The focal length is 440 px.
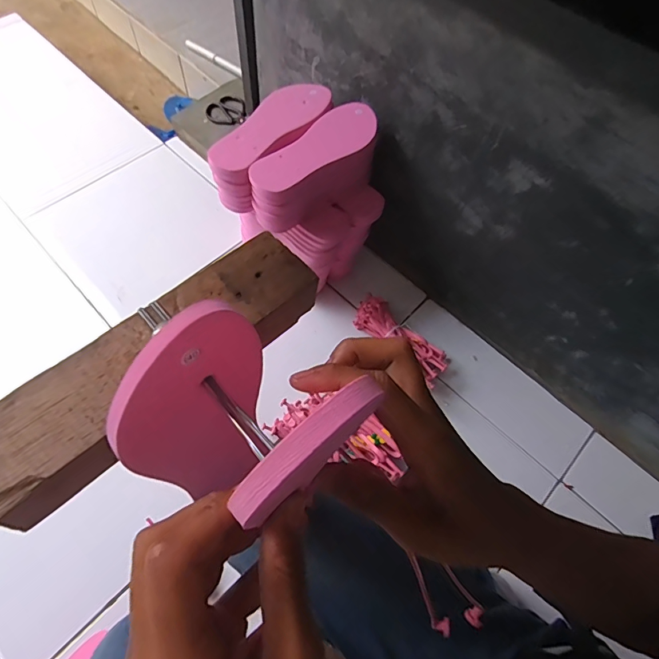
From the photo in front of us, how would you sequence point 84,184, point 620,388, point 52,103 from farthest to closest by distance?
point 52,103, point 84,184, point 620,388

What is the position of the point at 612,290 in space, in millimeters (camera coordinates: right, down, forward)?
(396, -56, 615)

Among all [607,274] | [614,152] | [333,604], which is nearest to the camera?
[333,604]

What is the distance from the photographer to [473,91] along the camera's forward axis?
0.589 meters

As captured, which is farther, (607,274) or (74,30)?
(74,30)

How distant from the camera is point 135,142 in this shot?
1117 millimetres

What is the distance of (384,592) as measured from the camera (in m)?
0.414

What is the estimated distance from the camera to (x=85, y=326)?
0.893 metres

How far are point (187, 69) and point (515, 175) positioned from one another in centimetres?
114.7

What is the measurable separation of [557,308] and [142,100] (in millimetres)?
1435

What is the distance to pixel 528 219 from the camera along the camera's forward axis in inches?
25.60

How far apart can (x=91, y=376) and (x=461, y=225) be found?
2.151 ft

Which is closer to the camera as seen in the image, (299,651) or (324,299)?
(299,651)

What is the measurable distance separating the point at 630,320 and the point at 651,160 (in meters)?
0.235

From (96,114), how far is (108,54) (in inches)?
20.81

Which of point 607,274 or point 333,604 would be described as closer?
point 333,604

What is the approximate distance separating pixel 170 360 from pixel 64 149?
3.894 feet

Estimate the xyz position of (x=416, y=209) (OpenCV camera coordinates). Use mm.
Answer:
(162, -225, 802)

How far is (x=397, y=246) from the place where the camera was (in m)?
0.902

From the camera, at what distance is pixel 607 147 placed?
509 mm

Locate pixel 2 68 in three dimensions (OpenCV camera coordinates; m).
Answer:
(-0.975, -0.778, 1.242)

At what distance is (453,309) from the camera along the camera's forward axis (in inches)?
35.76

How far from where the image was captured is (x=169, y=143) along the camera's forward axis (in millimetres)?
1113
